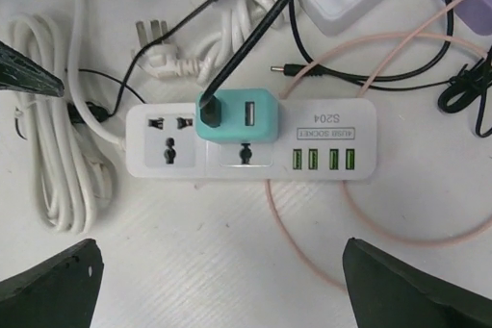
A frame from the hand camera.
- the white socket strip at (323,148) left/right of gripper: right
- camera-to-white socket strip at (323,148) distance: 24.8 cm
